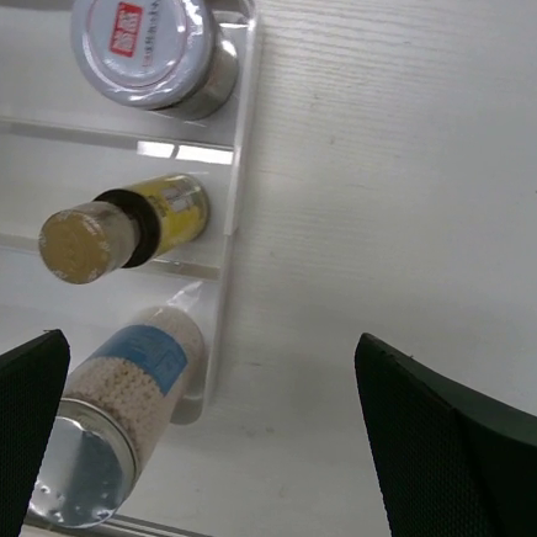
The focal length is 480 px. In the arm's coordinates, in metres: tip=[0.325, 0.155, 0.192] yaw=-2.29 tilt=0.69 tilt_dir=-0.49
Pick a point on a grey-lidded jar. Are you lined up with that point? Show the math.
Grey-lidded jar: pixel (152, 48)
Spot straight below the gripper: (272, 257)
Gap right in the image: about -0.044 m
Gap up in the image: about 0.105 m
Image right, in the arm's axes = (cos(yaw), sin(yaw)) = (cos(-2.29), sin(-2.29)) = (-0.659, -0.752)
Image up, in the arm's axes = (-sin(yaw), cos(yaw)) = (0.752, -0.659)
Move = gap right * image right + gap up * image up = -0.044 * (-0.659, -0.752) + 0.105 * (0.752, -0.659) = (0.108, -0.036) m
Target = tip + move = (0.325, 0.155) + (0.108, -0.036) = (0.433, 0.119) m
Length of the move = sqrt(0.108^2 + (-0.036)^2) = 0.114 m
Lined up (within 0.02 m)? 0.114 >= 0.02, so no
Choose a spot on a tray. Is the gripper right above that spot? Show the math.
Tray: pixel (46, 144)
Spot straight below the gripper: (272, 257)
Gap right in the image: about -0.153 m
Gap up in the image: about 0.073 m
Image right, in the arm's axes = (cos(yaw), sin(yaw)) = (cos(-2.29), sin(-2.29)) = (-0.659, -0.752)
Image up, in the arm's axes = (-sin(yaw), cos(yaw)) = (0.752, -0.659)
Move = gap right * image right + gap up * image up = -0.153 * (-0.659, -0.752) + 0.073 * (0.752, -0.659) = (0.156, 0.067) m
Target = tip + move = (0.325, 0.155) + (0.156, 0.067) = (0.481, 0.222) m
Length of the move = sqrt(0.156^2 + 0.067^2) = 0.170 m
Lined up (within 0.02 m)? 0.170 >= 0.02, so no
